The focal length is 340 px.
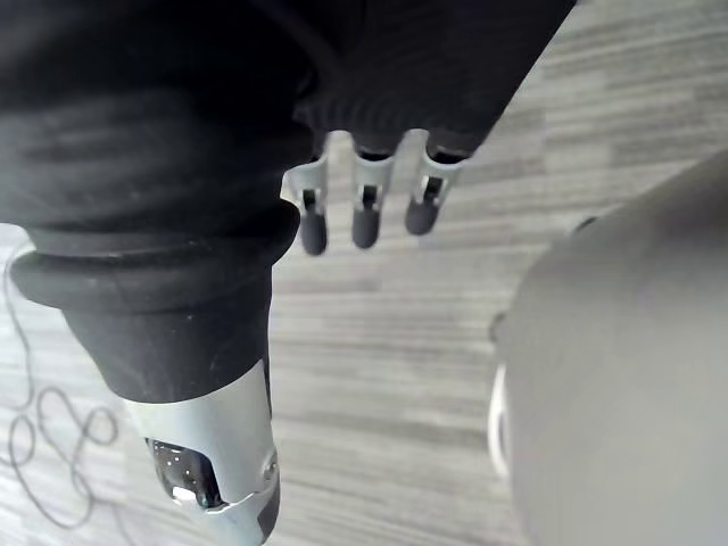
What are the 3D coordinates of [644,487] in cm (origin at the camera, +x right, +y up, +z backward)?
(8.3, -5.8, -9.7)

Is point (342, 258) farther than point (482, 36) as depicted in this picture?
Yes

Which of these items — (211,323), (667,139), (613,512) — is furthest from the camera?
(667,139)

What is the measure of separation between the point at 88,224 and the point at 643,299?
0.485ft

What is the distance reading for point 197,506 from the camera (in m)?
0.07

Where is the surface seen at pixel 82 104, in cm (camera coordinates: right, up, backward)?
(-2.9, 1.9, -3.6)

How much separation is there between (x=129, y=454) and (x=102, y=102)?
1068mm

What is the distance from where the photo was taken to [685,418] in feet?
0.30

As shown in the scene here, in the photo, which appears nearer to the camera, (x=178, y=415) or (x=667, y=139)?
(x=178, y=415)

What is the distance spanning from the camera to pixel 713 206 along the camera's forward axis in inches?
4.33

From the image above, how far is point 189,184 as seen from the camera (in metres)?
0.04

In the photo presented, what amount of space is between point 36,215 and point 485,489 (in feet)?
2.33

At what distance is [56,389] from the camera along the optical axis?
3.145ft

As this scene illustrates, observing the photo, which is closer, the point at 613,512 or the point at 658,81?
the point at 613,512

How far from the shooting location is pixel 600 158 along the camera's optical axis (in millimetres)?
553

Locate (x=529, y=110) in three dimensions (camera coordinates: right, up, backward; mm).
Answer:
(295, 297, -582)

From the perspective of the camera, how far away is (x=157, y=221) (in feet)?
0.16

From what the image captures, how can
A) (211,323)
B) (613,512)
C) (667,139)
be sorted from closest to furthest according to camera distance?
(211,323) < (613,512) < (667,139)

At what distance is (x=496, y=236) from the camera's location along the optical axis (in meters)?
0.61

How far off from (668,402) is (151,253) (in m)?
0.13

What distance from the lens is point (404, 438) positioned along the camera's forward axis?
637 mm

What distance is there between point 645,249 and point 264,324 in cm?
13.3
